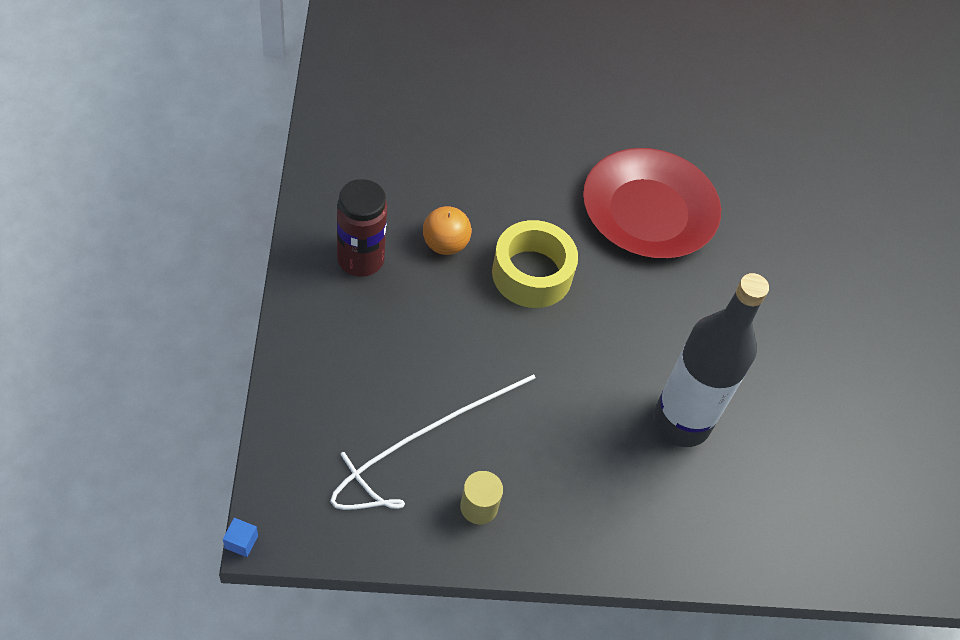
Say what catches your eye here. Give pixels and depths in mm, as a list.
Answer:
- plate (652,203): 1622 mm
- jar (361,227): 1413 mm

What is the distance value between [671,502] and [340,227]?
1.734ft

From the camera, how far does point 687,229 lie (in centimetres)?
160.1

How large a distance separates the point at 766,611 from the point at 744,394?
281mm

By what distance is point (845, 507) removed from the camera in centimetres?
139.9

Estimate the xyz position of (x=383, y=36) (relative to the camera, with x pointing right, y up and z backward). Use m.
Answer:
(-0.147, 0.433, -1.752)

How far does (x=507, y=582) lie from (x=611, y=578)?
0.397ft

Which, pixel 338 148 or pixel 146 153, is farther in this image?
pixel 146 153

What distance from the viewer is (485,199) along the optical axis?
63.02 inches

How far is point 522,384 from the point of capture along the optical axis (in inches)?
56.83

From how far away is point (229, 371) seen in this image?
83.82 inches

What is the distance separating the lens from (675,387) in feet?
4.42

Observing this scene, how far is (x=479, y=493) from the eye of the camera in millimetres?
1304

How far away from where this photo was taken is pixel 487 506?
4.253 ft

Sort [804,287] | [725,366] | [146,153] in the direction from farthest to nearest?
[146,153] → [804,287] → [725,366]

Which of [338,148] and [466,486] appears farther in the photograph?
[338,148]

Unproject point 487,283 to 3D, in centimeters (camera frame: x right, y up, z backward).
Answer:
(1.0, 4.8, -152.4)

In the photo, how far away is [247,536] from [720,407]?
561mm
